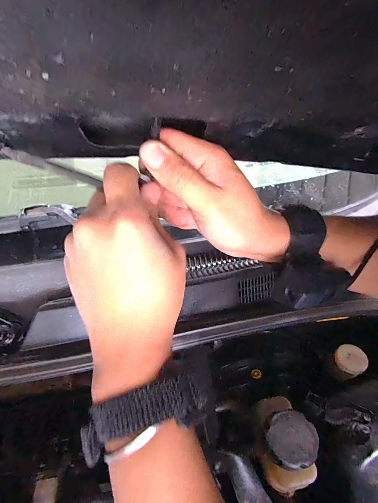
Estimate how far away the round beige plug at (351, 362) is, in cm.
41.8
